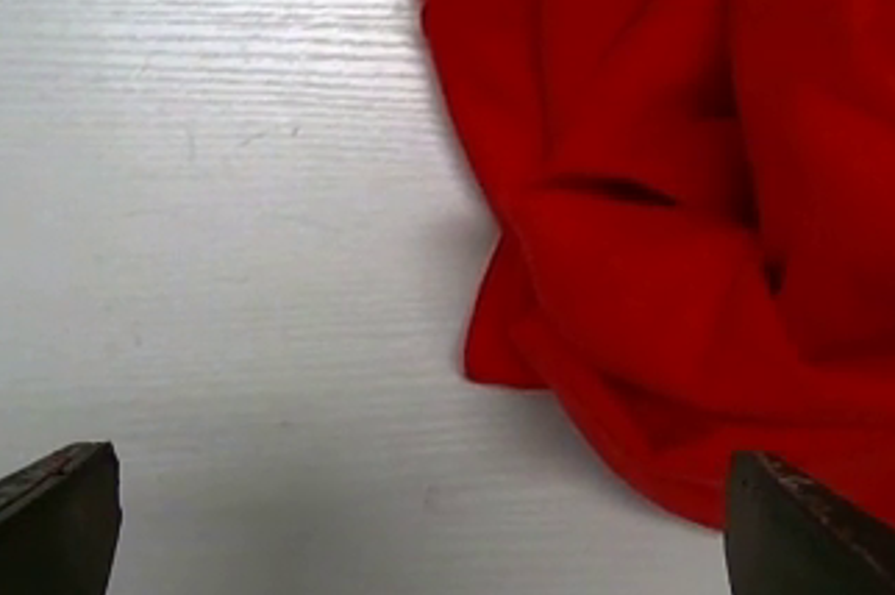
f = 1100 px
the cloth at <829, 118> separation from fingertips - 5.1 in
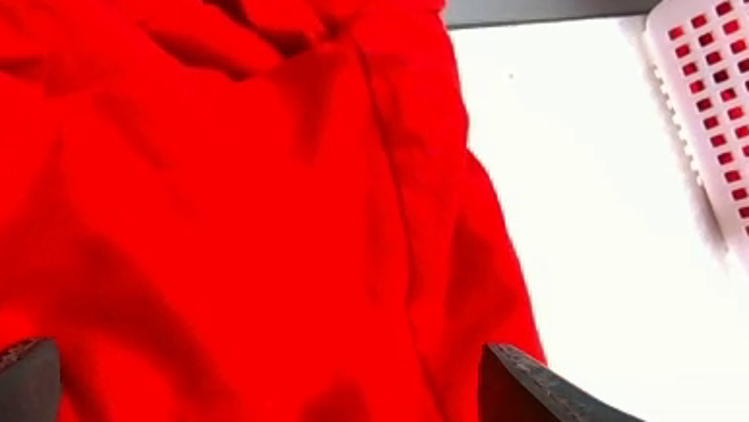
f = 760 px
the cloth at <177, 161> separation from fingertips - 2.2 in
